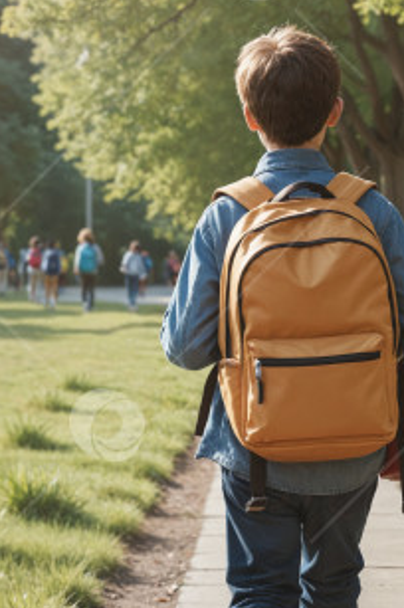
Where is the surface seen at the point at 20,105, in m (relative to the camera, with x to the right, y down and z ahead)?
(-6.09, -6.66, 40.88)

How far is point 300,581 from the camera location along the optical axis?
128 inches

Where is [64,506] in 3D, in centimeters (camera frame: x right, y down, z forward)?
(-76, 112, 671)

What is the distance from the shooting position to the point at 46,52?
91.3ft

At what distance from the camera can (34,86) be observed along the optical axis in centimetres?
4118

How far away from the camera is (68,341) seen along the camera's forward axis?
19223mm

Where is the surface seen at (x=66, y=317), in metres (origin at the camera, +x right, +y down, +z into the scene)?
(-2.91, 0.30, 26.08)

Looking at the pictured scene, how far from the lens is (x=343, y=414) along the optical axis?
2896 mm

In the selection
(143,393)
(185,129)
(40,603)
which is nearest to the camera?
(40,603)

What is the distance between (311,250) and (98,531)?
12.6 feet

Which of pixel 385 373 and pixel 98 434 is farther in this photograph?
pixel 98 434

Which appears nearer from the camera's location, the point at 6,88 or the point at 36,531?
the point at 36,531

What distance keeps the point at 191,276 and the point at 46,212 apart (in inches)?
2265

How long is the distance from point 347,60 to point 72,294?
21.0m

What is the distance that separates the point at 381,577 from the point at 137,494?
2.30 metres

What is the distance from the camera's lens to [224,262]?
3.04 meters

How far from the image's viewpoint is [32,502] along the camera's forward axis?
21.7ft

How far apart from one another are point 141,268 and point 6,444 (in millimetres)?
19380

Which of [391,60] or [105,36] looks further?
[391,60]

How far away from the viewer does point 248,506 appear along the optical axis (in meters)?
3.02

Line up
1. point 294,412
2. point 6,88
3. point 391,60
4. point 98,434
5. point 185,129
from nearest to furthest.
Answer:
point 294,412 < point 98,434 < point 391,60 < point 185,129 < point 6,88

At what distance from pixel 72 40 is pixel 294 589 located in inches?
841

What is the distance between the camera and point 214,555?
6134 millimetres
